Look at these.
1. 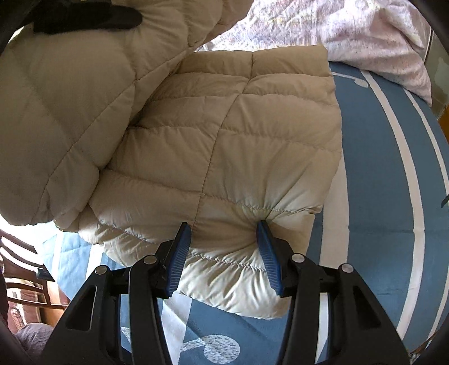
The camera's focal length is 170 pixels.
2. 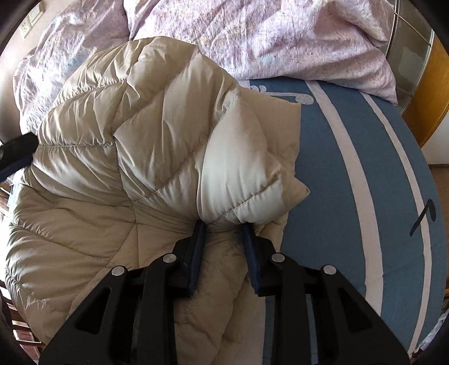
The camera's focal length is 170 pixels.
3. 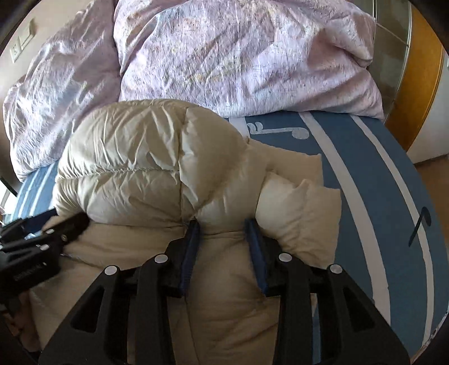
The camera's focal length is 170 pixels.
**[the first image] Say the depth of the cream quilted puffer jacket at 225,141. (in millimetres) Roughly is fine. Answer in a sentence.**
The cream quilted puffer jacket at 225,141 sits about 112 mm away.

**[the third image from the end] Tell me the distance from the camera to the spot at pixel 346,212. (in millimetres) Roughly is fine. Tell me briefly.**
Depth: 128 mm.

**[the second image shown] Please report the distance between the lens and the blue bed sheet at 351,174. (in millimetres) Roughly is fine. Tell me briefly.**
Roughly 162 mm from the viewpoint.

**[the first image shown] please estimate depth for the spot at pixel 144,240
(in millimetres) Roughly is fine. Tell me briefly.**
About 119 mm.

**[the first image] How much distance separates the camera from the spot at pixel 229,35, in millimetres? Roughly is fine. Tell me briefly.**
Approximately 241 mm.

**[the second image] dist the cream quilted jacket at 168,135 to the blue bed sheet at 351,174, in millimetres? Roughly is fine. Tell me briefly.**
I'd say 195 mm.

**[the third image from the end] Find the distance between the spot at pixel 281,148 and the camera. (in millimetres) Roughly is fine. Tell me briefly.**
Somewhere near 102 mm.

